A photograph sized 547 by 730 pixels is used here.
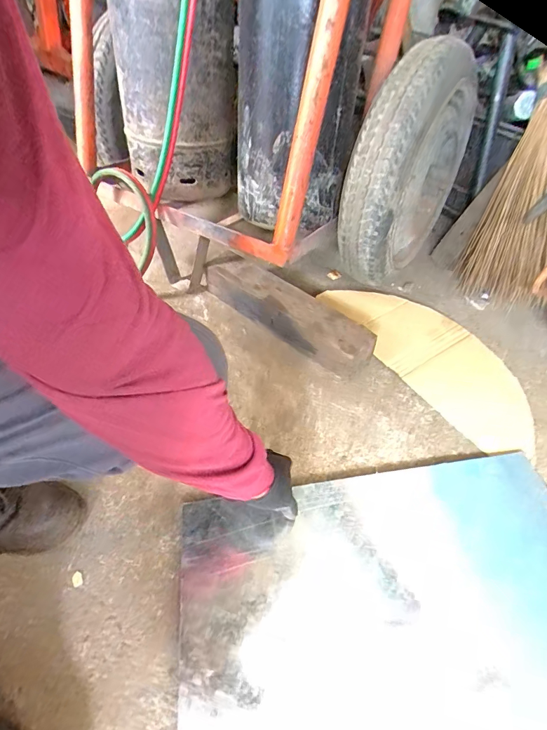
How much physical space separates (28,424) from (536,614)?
2.366ft

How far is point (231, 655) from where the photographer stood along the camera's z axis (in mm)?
495

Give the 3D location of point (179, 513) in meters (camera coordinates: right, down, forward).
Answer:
(-0.149, 0.236, 0.620)

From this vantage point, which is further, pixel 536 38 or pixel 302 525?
pixel 536 38

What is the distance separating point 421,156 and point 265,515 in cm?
67.5

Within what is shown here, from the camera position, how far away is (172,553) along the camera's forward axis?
58.5 centimetres

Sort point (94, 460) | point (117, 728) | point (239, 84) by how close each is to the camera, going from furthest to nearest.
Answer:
1. point (239, 84)
2. point (117, 728)
3. point (94, 460)

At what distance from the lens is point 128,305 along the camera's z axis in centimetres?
25.4

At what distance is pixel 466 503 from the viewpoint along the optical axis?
64.6 centimetres

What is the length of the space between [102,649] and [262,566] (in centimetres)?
23.2

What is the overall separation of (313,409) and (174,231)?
0.711 meters

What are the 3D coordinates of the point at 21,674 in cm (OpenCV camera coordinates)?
(-32.3, 39.7, 50.1)

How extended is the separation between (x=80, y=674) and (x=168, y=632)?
0.384 ft

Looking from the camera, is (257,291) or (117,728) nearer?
(117,728)

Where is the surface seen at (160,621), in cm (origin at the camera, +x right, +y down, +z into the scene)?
(-15.3, 34.8, 53.0)

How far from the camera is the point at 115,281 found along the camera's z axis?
246 mm

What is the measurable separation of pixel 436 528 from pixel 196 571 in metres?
0.382

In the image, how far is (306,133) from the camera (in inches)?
27.94

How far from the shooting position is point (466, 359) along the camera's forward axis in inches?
33.39

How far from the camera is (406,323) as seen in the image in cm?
91.2

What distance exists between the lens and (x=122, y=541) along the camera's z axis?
1.989 feet

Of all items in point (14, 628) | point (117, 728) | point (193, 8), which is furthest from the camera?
point (193, 8)
